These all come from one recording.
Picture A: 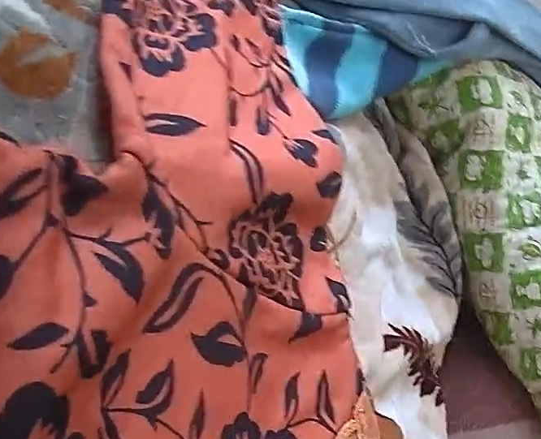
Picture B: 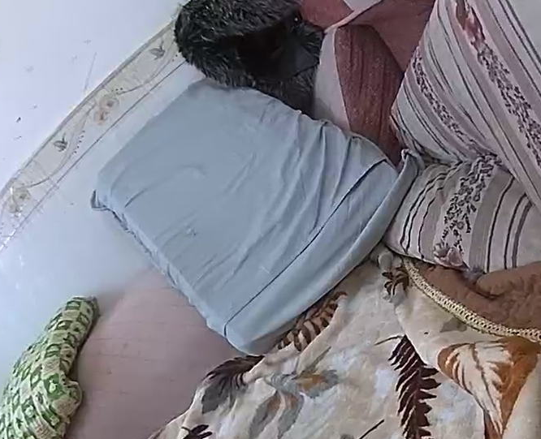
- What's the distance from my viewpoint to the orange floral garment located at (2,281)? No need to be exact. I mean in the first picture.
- 129 millimetres.
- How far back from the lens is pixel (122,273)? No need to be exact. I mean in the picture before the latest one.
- 164 millimetres.
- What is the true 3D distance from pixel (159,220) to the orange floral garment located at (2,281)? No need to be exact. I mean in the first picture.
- 69 millimetres.
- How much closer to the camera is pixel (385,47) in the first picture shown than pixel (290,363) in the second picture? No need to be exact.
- 280 millimetres.
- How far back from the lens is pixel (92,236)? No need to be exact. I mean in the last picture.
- 1119 millimetres.
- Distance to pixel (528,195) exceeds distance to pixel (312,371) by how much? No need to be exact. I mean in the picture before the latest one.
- 162 millimetres.
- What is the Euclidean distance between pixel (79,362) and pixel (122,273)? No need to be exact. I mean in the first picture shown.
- 34 millimetres.
